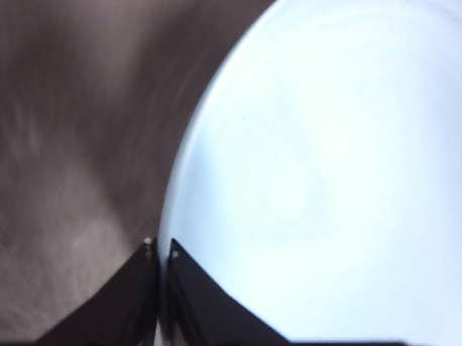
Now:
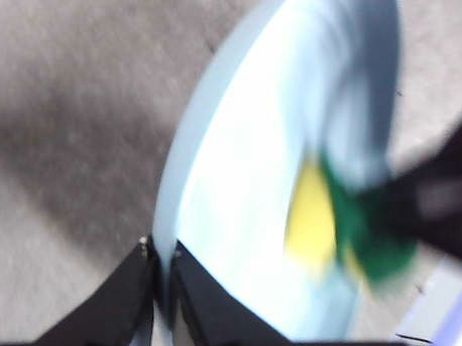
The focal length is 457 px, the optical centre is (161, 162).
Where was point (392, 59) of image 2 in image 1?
out of view
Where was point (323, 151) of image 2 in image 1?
out of view
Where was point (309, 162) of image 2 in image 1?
out of view
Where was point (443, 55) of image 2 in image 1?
out of view
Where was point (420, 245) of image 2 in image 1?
out of view
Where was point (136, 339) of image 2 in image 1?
on the gripper
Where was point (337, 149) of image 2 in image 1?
out of view
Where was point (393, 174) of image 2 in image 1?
out of view
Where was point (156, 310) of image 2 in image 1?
on the gripper
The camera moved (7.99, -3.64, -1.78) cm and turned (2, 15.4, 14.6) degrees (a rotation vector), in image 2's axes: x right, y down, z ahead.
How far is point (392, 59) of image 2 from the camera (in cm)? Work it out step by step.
In image 1: out of view, so can't triangulate
Depth by eye: about 19.3 cm
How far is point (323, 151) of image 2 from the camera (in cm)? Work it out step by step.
In image 1: out of view, so can't triangulate
Depth by eye: about 19.1 cm
